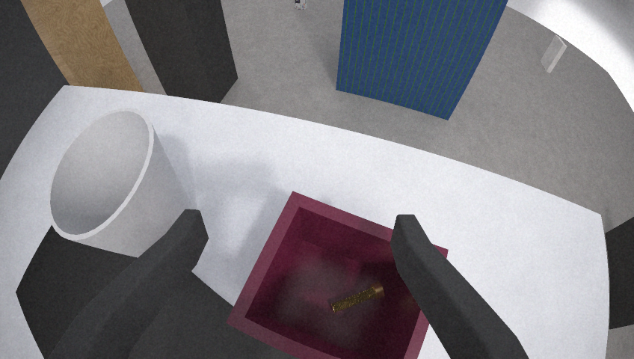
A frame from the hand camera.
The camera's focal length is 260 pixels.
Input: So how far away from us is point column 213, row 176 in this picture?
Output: about 0.227m
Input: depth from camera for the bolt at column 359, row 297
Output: about 0.166m
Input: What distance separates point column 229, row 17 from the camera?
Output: about 1.690m
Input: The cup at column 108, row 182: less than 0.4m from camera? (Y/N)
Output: Y
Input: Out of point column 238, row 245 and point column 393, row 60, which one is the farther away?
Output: point column 393, row 60
